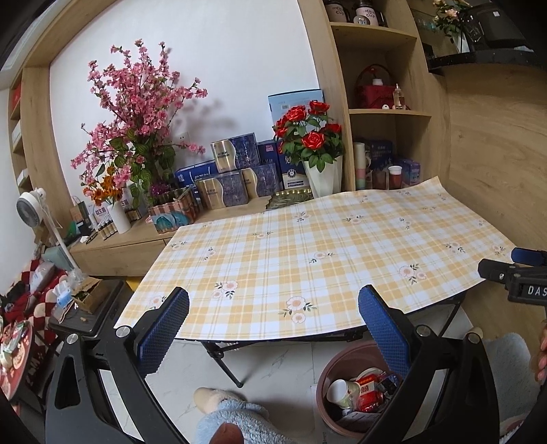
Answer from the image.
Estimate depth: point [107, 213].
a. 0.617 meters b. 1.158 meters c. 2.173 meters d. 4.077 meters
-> b.
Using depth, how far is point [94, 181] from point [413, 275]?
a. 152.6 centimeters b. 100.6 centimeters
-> a.
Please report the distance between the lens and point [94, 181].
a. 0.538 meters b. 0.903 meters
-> b.
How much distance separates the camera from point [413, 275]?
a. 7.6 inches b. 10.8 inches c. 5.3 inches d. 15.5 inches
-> d.
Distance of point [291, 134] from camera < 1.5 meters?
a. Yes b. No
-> a.
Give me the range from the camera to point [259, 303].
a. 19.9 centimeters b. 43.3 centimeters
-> b.
